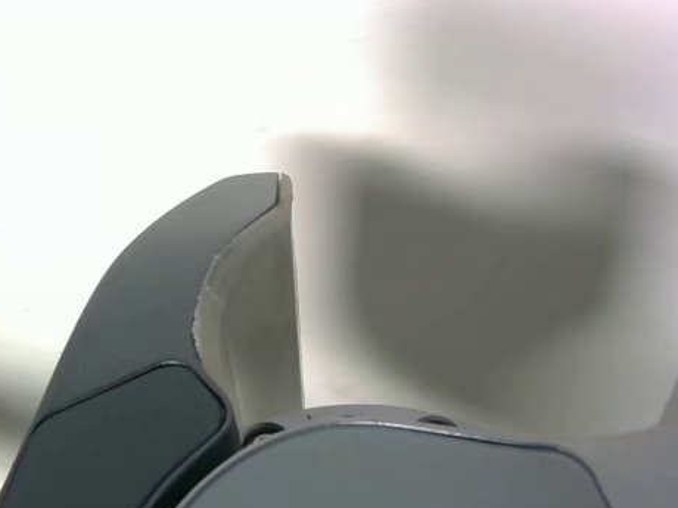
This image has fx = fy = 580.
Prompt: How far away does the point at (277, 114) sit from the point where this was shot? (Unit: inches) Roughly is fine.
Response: Roughly 8 inches from the viewpoint.

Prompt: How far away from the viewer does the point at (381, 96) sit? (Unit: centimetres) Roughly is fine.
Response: The point at (381, 96) sits about 19 centimetres away.

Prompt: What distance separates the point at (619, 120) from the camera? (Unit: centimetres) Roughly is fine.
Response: Estimated at 18 centimetres.

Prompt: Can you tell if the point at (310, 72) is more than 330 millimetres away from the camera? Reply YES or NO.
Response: NO

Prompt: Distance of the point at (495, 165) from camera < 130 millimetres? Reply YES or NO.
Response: NO

